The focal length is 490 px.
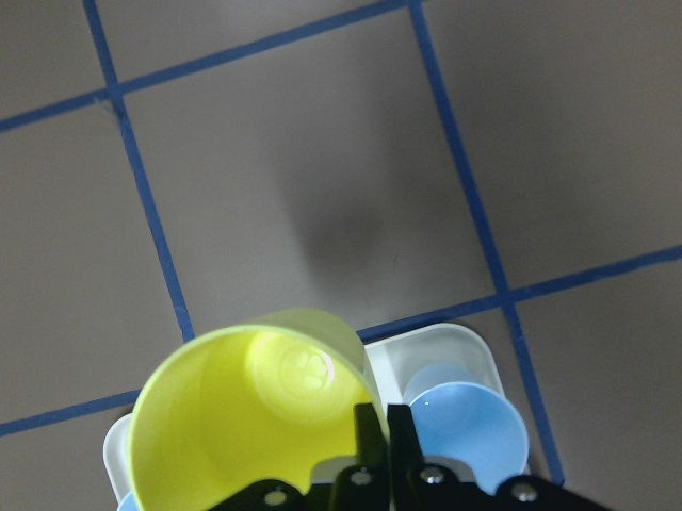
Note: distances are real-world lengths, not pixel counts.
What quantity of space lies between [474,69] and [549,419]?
265 mm

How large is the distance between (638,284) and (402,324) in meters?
0.174

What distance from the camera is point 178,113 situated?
1.225 ft

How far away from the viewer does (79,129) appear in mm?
378

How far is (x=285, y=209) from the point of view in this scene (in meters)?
0.372

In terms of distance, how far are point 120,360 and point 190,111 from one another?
19.9 centimetres

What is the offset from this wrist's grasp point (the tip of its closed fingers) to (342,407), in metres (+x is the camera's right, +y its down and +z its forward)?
(-0.013, 0.009, 0.057)

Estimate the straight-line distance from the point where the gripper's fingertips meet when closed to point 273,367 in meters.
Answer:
0.075

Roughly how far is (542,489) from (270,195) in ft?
0.986

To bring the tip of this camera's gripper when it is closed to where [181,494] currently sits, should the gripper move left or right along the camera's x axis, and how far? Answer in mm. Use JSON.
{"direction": "left", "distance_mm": 68}

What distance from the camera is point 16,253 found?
1.264 ft

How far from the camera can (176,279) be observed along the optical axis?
379mm

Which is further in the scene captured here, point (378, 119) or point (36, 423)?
point (36, 423)

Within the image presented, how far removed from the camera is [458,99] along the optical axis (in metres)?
0.362

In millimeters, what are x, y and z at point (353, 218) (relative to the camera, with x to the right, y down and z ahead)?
(7, -29, 370)

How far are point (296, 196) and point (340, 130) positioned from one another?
0.059 m

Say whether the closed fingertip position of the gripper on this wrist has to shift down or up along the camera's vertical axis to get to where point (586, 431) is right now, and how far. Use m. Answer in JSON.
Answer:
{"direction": "down", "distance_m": 0.072}

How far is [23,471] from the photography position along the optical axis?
392 millimetres

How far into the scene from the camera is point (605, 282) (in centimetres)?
36.1

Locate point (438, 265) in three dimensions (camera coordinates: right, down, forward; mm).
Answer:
(70, 6, 368)

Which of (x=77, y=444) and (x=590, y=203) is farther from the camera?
(x=77, y=444)

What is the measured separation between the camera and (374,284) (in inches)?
14.60

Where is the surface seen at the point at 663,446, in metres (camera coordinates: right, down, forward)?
(0.236, 0.140, 0.363)

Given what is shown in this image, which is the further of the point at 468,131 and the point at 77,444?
the point at 77,444

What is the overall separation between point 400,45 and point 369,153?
0.082 m
